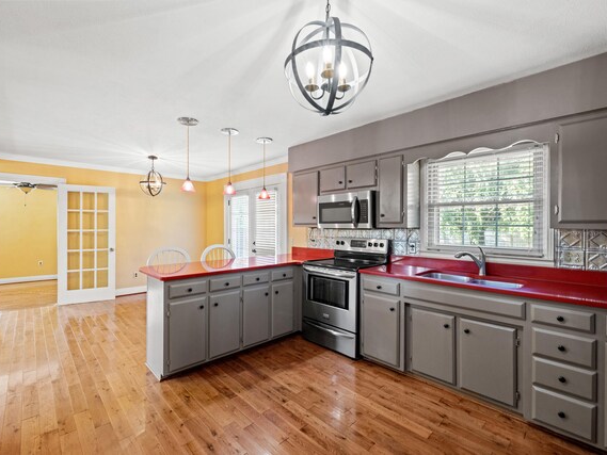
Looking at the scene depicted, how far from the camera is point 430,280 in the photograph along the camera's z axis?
2.63 metres

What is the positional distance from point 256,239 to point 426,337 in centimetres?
349

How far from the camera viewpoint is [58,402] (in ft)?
7.58

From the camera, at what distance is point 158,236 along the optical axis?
20.3 ft

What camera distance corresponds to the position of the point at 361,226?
11.5 feet

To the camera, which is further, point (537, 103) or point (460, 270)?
point (460, 270)

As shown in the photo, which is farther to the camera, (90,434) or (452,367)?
(452,367)

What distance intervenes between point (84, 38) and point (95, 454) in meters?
2.53

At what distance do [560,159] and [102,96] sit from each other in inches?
146

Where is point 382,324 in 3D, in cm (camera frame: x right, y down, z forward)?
(74, 92, 296)

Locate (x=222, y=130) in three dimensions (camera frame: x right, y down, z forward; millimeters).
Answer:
(-967, -1153, 3627)

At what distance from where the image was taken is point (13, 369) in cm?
280

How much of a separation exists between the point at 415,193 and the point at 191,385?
9.29ft

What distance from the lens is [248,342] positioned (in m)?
3.25

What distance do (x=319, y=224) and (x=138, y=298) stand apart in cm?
380

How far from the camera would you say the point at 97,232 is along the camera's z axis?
544 centimetres

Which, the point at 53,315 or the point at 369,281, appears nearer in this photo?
the point at 369,281

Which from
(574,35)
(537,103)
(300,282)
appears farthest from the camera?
(300,282)

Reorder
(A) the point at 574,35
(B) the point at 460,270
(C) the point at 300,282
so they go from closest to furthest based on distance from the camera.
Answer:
(A) the point at 574,35
(B) the point at 460,270
(C) the point at 300,282

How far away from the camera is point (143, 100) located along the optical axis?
2758mm

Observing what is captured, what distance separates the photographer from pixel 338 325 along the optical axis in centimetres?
329

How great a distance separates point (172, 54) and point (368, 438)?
2.85 m

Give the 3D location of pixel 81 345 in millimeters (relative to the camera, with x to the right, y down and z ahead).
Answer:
(-2501, 1333, 3374)
